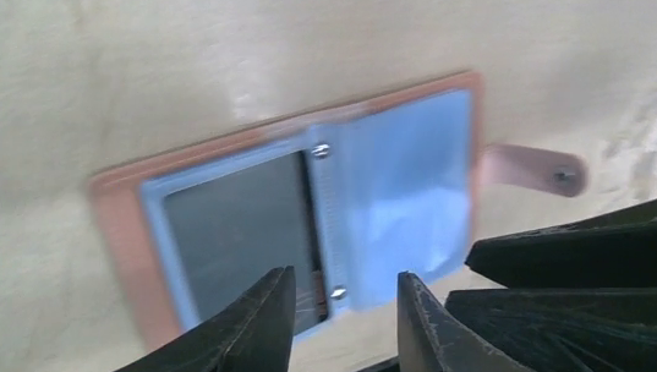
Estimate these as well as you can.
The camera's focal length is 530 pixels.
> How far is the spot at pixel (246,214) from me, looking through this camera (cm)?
Around 19.8 cm.
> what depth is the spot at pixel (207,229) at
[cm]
Maybe 19.3 cm.
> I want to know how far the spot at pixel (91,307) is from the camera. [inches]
The spot at pixel (91,307) sits about 7.5 in away.
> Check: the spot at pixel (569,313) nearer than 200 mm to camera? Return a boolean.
True
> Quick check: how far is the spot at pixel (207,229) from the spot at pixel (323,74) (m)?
Looks like 0.071 m.
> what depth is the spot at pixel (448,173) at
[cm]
Roughly 23.6 cm from the viewpoint.
